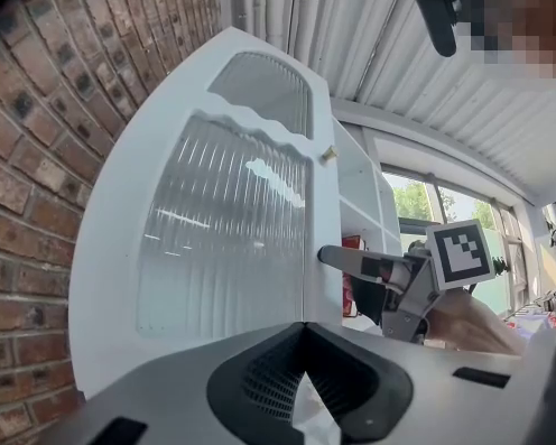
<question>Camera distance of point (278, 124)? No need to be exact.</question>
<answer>25 centimeters</answer>
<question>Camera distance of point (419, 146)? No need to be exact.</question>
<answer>131 centimeters</answer>
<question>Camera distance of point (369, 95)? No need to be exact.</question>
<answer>122 centimeters</answer>
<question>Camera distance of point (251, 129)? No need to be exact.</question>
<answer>23 centimeters</answer>
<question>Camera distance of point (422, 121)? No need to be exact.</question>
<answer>127 centimeters</answer>
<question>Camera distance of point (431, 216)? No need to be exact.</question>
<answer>145 centimeters</answer>
